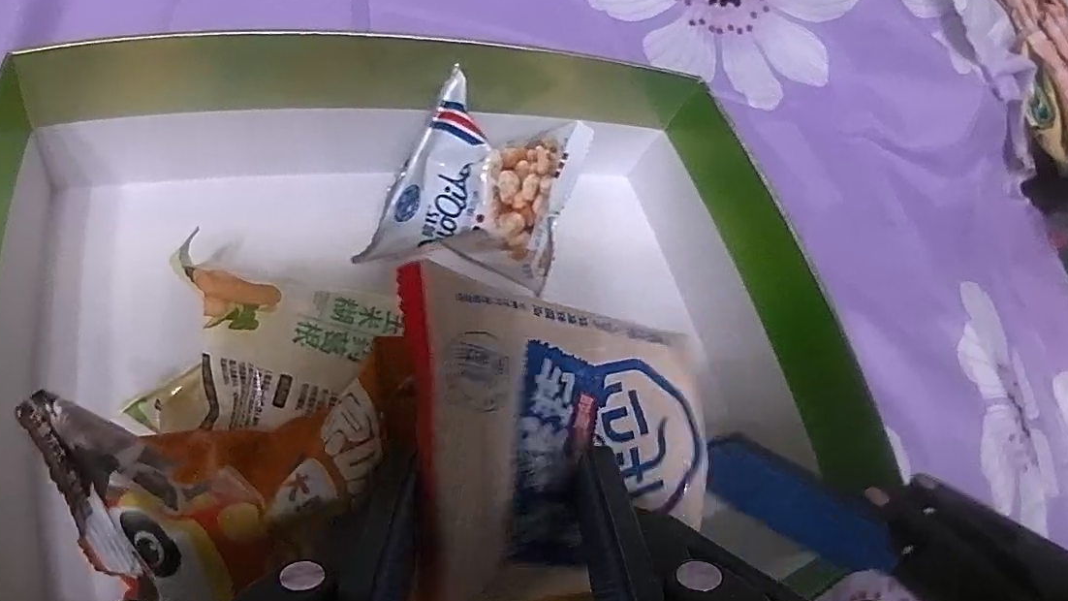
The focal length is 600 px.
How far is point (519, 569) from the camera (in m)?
0.115
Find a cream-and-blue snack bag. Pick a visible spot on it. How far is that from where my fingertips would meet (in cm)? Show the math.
Where the fingertips would meet: at (505, 464), depth ≈ 13.1 cm
Cream-and-blue snack bag: at (483, 200), depth ≈ 19.4 cm
Ahead = object depth - fingertip depth = 19.4 - 13.1 = 6.3 cm
Right of the fingertips ≈ -0.8 cm
Down from the fingertips ≈ -7.0 cm
Straight-line distance = sqrt(ahead^2 + right^2 + down^2) = sqrt(6.3^2 + (-0.8)^2 + (-7.0)^2) = 9.5 cm
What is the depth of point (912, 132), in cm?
44.4
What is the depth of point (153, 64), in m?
0.151
